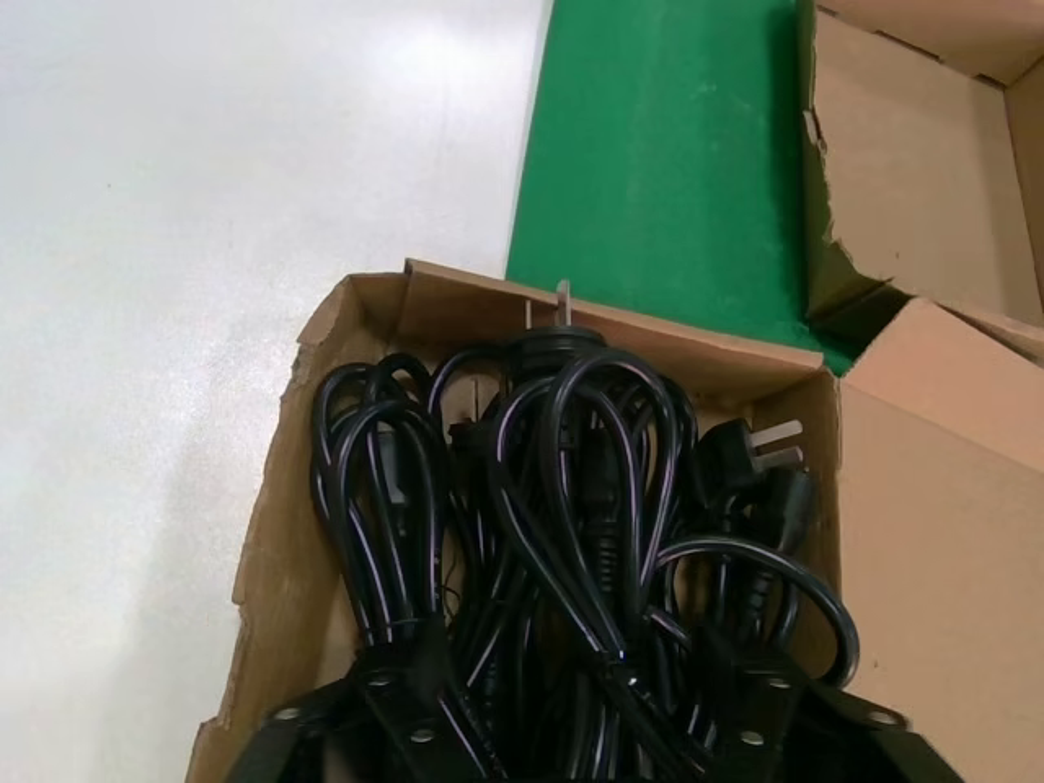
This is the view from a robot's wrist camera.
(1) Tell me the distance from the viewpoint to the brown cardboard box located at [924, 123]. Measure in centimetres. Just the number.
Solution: 42.2
